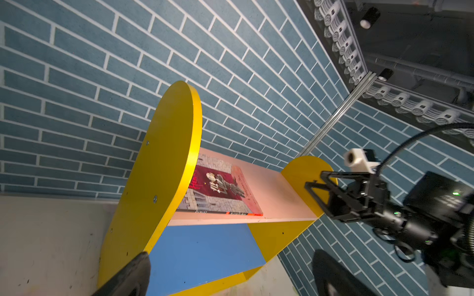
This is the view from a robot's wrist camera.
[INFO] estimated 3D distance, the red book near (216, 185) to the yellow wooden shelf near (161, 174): 11.1 cm
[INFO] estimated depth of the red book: 31.8 cm
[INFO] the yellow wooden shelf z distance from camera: 23.6 cm
